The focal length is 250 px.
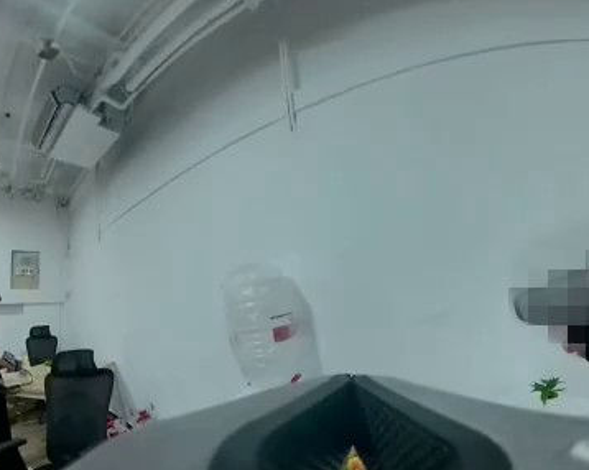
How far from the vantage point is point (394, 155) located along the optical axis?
93.0cm

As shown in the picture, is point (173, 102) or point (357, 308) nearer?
point (357, 308)

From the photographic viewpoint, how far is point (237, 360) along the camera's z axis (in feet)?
2.97

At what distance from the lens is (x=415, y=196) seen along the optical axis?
865mm

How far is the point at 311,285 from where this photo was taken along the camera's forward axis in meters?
1.06

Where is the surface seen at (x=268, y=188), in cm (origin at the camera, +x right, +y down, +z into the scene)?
(-13.0, -23.4, 125.2)

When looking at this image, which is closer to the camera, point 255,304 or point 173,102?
point 255,304

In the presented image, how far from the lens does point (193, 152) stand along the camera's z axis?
1.67m

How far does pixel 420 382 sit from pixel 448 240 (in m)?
0.55

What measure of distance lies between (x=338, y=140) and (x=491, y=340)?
1.03 m

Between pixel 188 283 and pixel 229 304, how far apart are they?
71.4 cm

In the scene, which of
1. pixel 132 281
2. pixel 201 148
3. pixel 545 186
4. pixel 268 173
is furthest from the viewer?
pixel 132 281

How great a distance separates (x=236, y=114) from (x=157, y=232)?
3.309ft

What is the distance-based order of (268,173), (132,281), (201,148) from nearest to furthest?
(268,173) < (201,148) < (132,281)

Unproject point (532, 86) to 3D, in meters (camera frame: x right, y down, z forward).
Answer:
(0.914, -0.640, 0.639)

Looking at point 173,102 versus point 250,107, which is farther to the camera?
point 173,102

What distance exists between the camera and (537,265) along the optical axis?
596 millimetres

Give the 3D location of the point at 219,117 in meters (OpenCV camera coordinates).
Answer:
(-0.504, -0.762, 1.569)

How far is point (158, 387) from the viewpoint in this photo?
167.2cm

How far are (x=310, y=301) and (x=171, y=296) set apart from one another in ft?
3.47

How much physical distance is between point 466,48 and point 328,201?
95.8 cm

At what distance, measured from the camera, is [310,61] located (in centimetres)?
124.6

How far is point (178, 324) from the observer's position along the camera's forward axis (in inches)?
60.96
